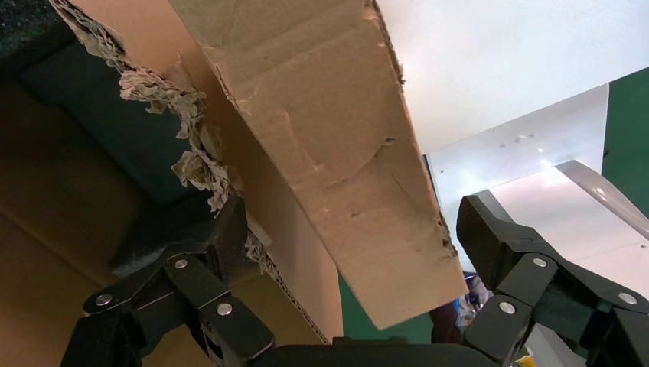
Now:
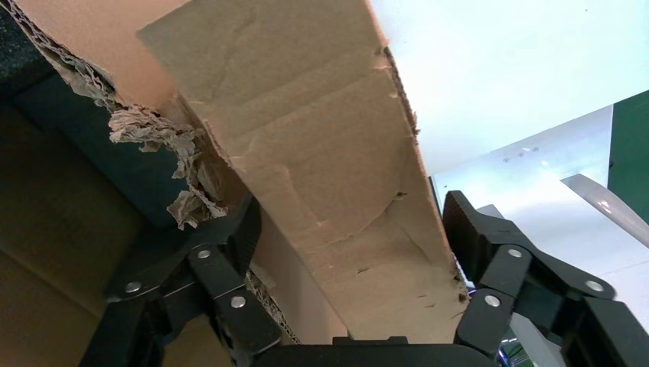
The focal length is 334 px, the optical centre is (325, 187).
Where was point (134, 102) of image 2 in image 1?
[141, 65]
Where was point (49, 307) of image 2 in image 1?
[57, 276]
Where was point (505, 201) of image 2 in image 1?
[499, 185]
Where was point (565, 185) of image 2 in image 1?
[560, 171]
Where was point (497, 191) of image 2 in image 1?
[492, 176]
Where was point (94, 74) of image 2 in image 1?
[106, 35]
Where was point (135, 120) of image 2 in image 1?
[143, 80]
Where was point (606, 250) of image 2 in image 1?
[596, 234]
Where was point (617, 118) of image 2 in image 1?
[613, 105]
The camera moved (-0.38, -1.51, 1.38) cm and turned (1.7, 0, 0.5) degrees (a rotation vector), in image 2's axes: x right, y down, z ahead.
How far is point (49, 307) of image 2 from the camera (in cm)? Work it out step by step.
Same point in image 1: (57, 276)
Lens distortion: small
Corrected for the turn = (57, 276) rotated by (-1.7, 0, -0.5) degrees = (56, 289)
Parallax in y = 289 − 307 = -18 px
Pixels from centre = 289 − 187 = 102 px
Depth = (focal length × move down − pixels from centre × move ahead) ÷ parallax = (334 × (-1.51) − 102 × 1.38) ÷ (-18) = (-504.34 − 140.76) ÷ (-18) = -645.1 ÷ (-18) = 35.8 cm
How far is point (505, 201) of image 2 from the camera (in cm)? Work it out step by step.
Same point in image 1: (499, 185)
Lens distortion: small
Corrected for the turn = (499, 185) rotated by (-1.7, 0, -0.5) degrees = (499, 193)
Parallax in y = 193 − 201 = -8 px, too small to triangulate
Depth by eye ≈ 87.0 cm
